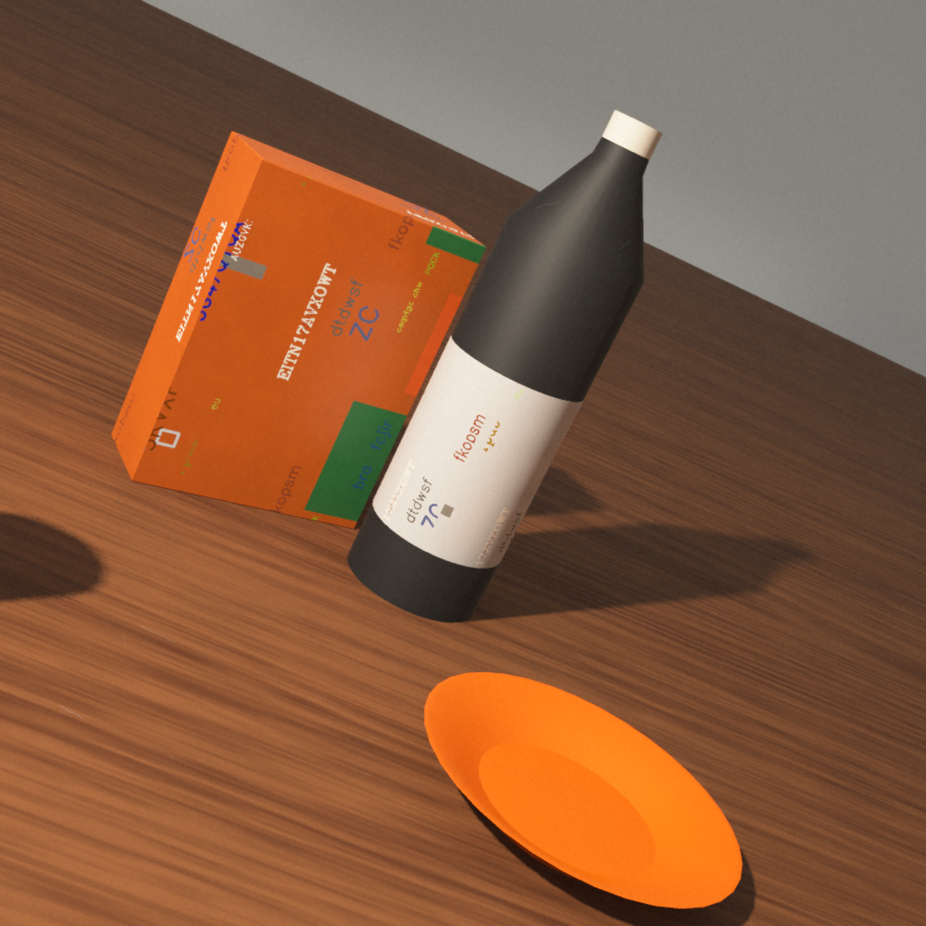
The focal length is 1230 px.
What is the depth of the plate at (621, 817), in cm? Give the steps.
Actual span ≈ 16.9 cm
Endpoints: (431, 691), (732, 891)
Span in pixels = √((732 − 431)² + (891 − 691)²) = 361 px
Distance = focal length × actual span ÷ span in pixels = 1230 × 16.9 ÷ 361 = 57.6 cm
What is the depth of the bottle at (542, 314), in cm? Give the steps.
Actual span ≈ 31.2 cm
Endpoints: (397, 605), (639, 121)
Span in pixels = √((639 − 397)² + (605 − 121)²) = 541 px
Distance = focal length × actual span ÷ span in pixels = 1230 × 31.2 ÷ 541 = 70.9 cm
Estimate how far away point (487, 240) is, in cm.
260.6
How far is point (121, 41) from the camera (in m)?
2.96
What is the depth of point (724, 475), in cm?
150.6
